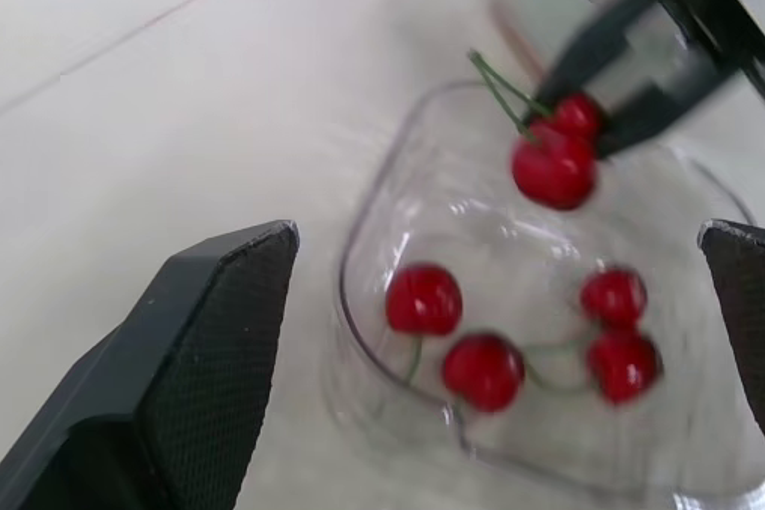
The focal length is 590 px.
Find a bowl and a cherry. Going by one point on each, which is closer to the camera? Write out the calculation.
Bowl: pixel (443, 203), depth ≈ 30.1 cm
Cherry: pixel (484, 369), depth ≈ 22.6 cm
Comparison: 22.6 < 30.1
Answer: cherry
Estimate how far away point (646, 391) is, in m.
0.259
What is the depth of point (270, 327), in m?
0.087
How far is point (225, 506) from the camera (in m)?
0.069
